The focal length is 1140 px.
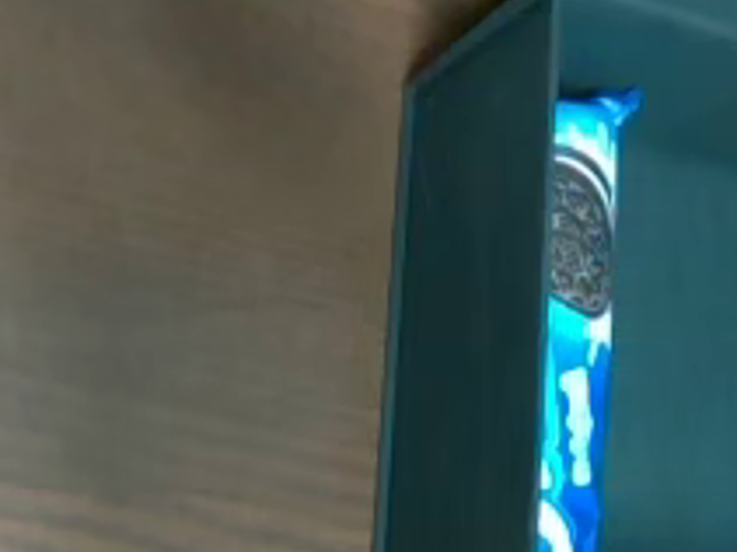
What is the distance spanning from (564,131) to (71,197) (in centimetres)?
13.5

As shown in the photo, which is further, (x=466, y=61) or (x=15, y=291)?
(x=466, y=61)

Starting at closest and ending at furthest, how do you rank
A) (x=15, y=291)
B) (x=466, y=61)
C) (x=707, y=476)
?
(x=15, y=291) → (x=466, y=61) → (x=707, y=476)

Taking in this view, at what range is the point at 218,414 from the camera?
311 millimetres

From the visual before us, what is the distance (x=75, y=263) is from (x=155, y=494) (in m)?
0.065

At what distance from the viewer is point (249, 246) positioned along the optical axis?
0.324 m

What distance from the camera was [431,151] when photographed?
0.331m

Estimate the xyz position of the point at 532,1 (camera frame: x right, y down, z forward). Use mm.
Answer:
(42, -69, 290)

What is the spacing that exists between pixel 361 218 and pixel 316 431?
65 mm

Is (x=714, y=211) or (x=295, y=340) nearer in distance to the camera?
(x=295, y=340)

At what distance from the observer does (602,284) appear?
32.1cm

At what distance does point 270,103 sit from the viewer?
33.4 cm

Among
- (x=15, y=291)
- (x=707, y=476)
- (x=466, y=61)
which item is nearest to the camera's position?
(x=15, y=291)

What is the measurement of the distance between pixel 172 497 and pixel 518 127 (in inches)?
5.23

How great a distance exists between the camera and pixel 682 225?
0.386 metres

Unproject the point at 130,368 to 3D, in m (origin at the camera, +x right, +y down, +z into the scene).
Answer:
(-0.063, 0.025, 0.305)

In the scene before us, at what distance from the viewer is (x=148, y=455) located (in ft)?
0.991

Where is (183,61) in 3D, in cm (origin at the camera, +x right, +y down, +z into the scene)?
(-5.2, -6.0, 32.5)

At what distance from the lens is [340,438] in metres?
0.324

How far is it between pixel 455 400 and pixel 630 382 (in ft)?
0.311

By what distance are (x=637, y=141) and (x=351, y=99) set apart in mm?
98

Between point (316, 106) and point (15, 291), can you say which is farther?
point (316, 106)

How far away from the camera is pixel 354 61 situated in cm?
34.8
